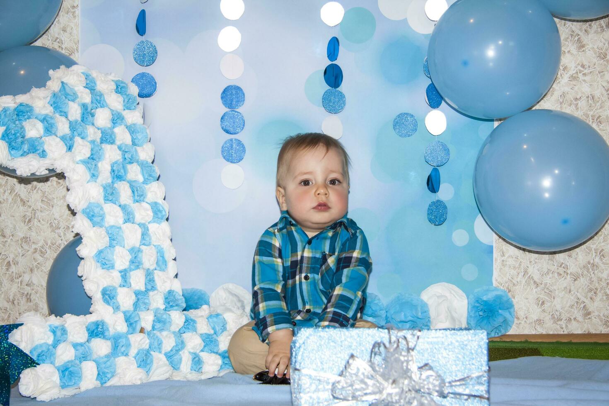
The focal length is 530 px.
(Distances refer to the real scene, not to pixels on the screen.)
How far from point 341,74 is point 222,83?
0.53 m

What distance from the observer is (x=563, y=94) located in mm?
2373

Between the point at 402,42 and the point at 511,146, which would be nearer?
the point at 511,146

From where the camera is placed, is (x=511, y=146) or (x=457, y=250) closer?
(x=511, y=146)

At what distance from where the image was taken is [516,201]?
192cm

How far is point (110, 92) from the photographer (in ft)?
6.57

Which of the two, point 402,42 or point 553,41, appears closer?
point 553,41

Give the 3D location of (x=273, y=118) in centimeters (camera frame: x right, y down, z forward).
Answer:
(-14, -38, 235)

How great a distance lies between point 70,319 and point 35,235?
881 mm

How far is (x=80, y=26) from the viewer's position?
2338 mm

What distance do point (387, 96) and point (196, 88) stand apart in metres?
0.85

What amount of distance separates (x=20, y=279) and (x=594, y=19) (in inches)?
111

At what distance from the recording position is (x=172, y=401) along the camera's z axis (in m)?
1.42

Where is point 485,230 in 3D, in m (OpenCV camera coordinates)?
(0.81, 0.12, 2.38)

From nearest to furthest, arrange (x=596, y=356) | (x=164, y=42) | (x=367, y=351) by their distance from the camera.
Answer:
(x=367, y=351) → (x=596, y=356) → (x=164, y=42)

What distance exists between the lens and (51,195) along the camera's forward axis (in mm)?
2367

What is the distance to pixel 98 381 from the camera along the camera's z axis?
5.29ft

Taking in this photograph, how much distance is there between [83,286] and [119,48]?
1.09 metres

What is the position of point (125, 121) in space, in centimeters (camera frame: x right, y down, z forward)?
(-69, -32, 203)

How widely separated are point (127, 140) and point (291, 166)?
636mm

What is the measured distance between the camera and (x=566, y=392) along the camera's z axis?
1.40 m

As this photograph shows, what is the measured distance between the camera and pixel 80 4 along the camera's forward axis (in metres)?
2.34

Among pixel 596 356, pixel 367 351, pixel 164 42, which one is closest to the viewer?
pixel 367 351
